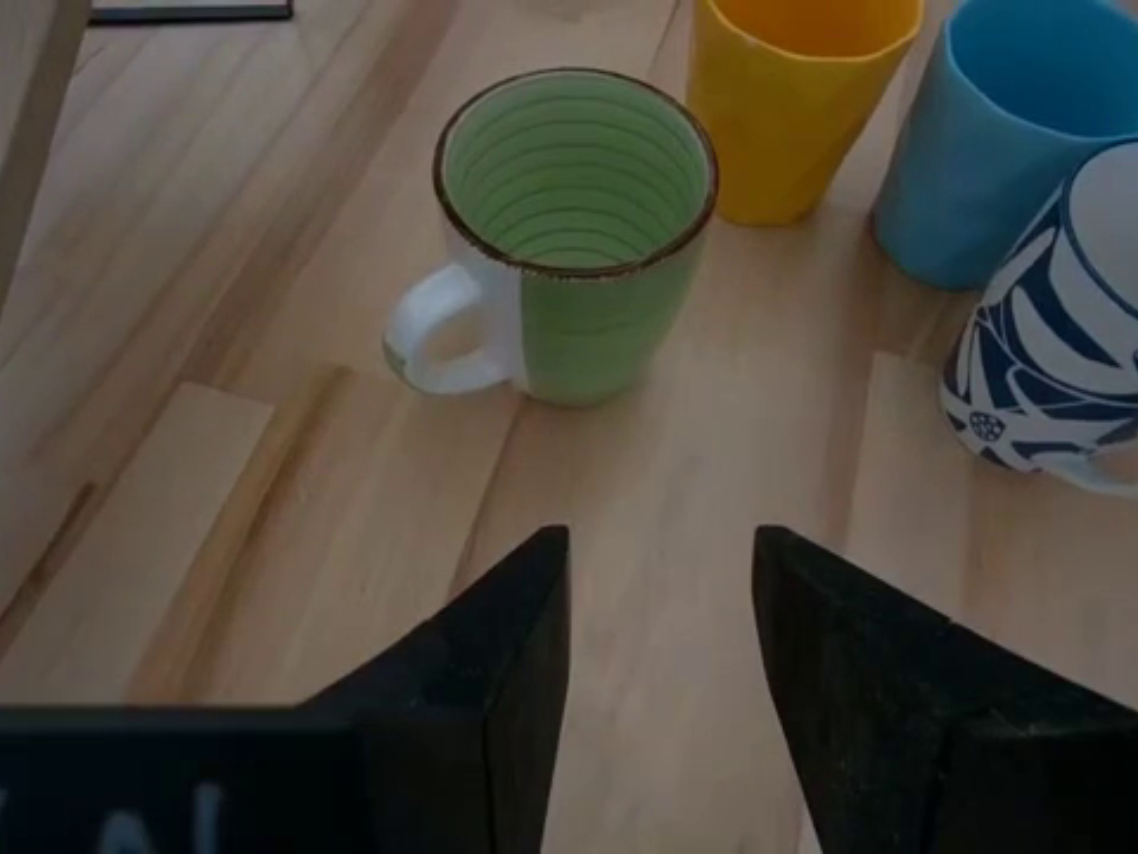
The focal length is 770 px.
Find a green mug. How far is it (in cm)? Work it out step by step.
Location: (574, 155)
Opposite edges: (517, 385), (604, 72)
Size in the image = sqrt((604 - 517)**2 + (385 - 72)**2) = 325 px
Actual size ~ 11.0 cm
Depth = focal length * actual size / size in the image = 770 * 11.0 / 325 = 26.1 cm
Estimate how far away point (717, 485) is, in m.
0.30
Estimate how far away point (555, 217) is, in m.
0.28
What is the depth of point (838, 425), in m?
0.32
